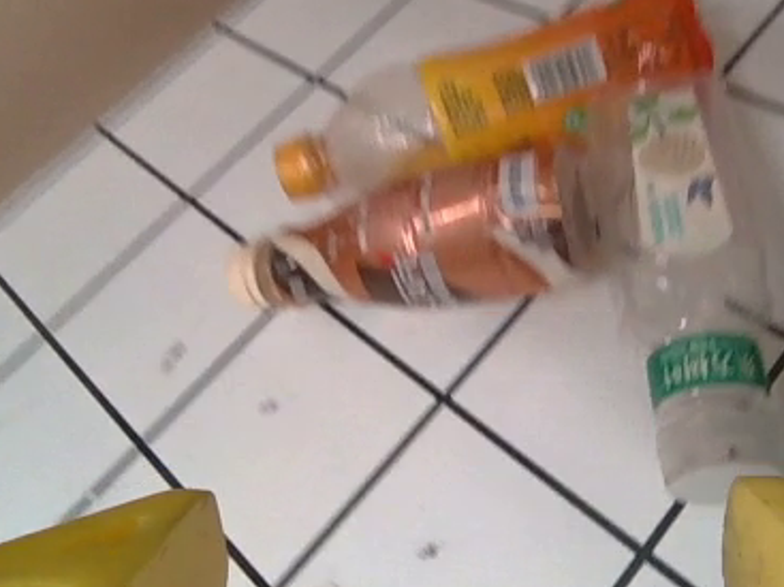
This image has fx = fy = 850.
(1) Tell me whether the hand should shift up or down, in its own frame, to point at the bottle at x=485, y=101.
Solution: Go down.
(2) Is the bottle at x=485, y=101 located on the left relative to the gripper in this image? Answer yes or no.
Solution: no
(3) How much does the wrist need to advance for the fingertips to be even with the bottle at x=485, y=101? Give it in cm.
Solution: About 28.4 centimeters, forward only.
